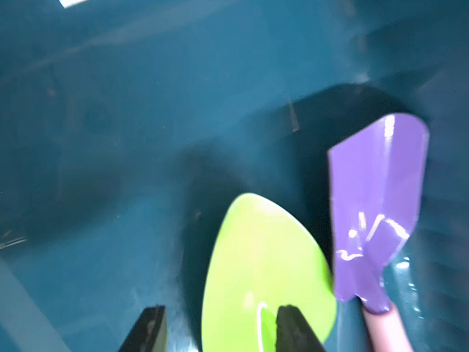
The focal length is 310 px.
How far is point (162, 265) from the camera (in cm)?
13.1
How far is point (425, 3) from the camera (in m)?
0.124
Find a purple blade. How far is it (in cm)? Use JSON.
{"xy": [376, 164], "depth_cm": 14.9}
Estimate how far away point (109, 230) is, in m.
0.121
